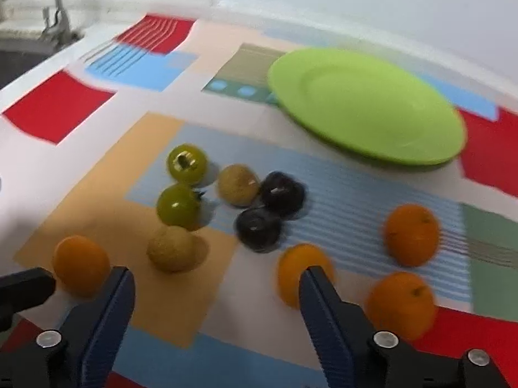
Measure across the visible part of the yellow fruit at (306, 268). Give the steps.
Physical size ≈ 3.2 cm
Edge pixels: (278, 290), (326, 254)
Apparent size = √((326 - 278)² + (290 - 254)²) = 60 px
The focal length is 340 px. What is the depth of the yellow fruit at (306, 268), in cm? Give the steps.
Depth = focal length × physical size / apparent size = 340 × 3.2 / 60 = 18.1 cm
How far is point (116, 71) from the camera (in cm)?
36.9
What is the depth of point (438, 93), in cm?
33.6
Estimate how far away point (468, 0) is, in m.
0.298
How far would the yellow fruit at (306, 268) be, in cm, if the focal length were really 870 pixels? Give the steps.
Depth = focal length × physical size / apparent size = 870 × 3.2 / 60 = 46.4 cm
